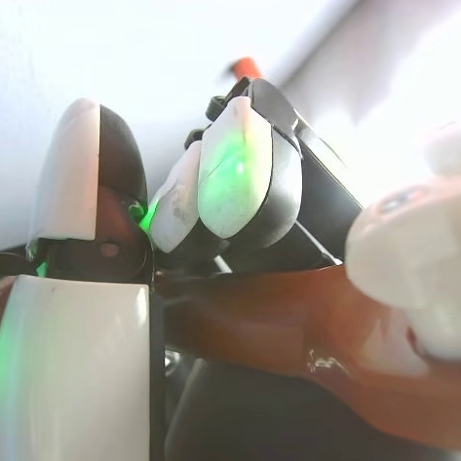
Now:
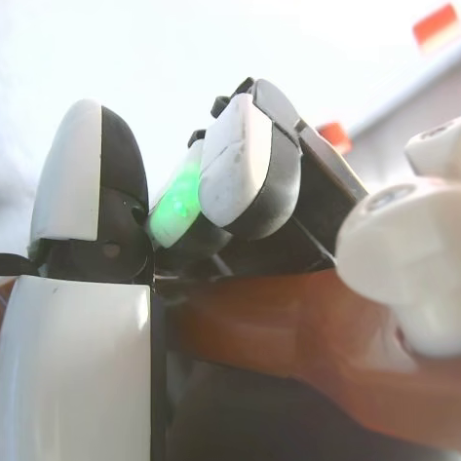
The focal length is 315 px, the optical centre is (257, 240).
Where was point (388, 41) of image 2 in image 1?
out of view
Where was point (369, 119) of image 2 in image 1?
[295, 66]
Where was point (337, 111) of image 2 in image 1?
[253, 50]
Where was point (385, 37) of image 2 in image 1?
out of view
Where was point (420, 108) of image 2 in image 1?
[338, 49]
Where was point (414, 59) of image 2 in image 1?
out of view
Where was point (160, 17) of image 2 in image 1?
out of view
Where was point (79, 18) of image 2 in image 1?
out of view
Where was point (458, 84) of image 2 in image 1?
[368, 20]
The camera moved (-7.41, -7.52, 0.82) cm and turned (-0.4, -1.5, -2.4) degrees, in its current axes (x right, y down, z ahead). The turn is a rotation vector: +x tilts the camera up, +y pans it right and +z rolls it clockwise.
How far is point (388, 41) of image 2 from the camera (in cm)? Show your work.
Match in image 1: out of view, so can't triangulate
Depth by eye ≈ 25.2 cm
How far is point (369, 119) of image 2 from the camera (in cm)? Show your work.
Match in image 1: (295, 66)
Lens distortion: small
Without the rotation = (295, 66) rotated by (0.4, 1.5, 2.4) degrees = (311, 64)
Disparity in x = 311 - 369 = -58 px
Pixels from centre = 311 - 257 = 54 px
Depth = (focal length × move right - pixels from centre × move ahead) / disparity = (315 × (-7.41) - 54 × 0.82) / (-58) = (-2334.15 - 44.28) / (-58) = -2378.43 / (-58) = 41.0 cm
